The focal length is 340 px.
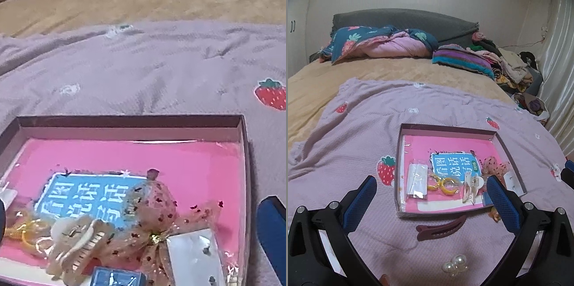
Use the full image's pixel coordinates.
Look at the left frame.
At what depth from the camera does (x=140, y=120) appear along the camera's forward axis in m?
0.40

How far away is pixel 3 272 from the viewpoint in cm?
29.7

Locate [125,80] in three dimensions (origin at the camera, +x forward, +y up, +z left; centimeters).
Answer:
(51.9, 9.8, 2.8)

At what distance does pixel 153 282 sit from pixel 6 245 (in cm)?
16.7

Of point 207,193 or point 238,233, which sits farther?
point 207,193

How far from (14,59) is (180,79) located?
348 mm

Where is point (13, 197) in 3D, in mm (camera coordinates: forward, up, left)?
(363, -65, 148)

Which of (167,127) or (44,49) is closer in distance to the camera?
(167,127)

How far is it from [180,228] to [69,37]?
52.5 cm

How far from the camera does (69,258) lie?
26.9 centimetres

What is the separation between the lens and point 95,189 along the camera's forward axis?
1.189 feet

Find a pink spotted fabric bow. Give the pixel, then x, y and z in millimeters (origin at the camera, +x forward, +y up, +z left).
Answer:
(161,215), at (291, -64, -16)

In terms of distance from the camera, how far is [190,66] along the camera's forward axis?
52.6cm

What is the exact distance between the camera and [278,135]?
14.68 inches

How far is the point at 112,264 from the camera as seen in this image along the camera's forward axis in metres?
0.27

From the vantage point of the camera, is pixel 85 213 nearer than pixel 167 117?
Yes

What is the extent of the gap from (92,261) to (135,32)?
48.4cm

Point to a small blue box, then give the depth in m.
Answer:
(118,284), 0.249 m

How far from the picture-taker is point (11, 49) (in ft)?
2.24
